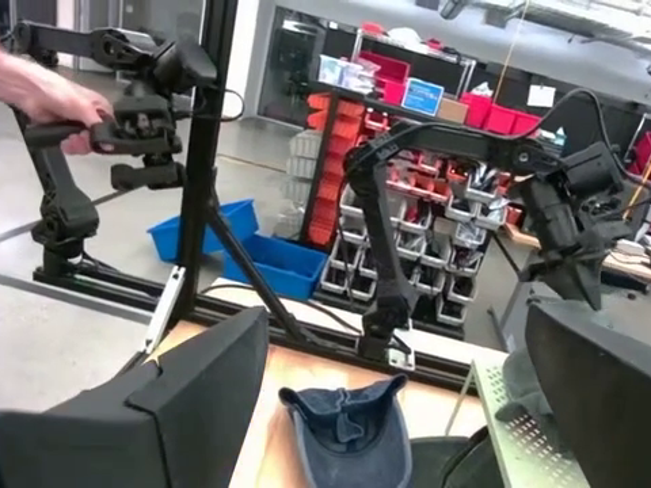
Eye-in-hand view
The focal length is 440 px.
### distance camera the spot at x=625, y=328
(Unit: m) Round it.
3.35 meters

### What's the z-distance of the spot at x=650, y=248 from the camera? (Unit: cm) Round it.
262 centimeters

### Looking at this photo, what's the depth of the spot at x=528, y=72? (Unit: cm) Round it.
485 centimeters

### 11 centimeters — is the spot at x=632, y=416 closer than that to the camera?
Yes

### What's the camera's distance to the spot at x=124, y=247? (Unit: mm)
2922 millimeters

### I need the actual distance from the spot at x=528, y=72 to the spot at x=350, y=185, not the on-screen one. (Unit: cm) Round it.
508 centimeters

